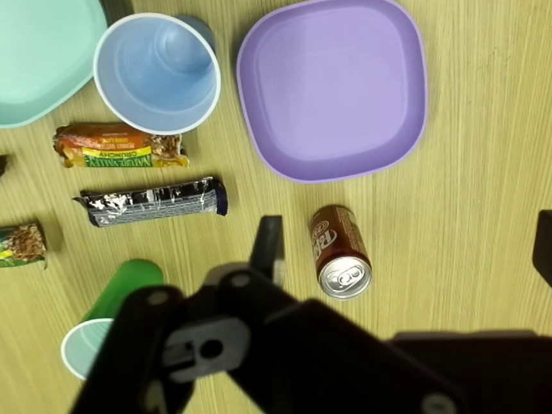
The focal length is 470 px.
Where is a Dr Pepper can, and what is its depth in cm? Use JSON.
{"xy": [337, 242], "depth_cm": 49.1}
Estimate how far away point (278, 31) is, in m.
0.457
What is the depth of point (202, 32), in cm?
37.6
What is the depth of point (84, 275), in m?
0.565
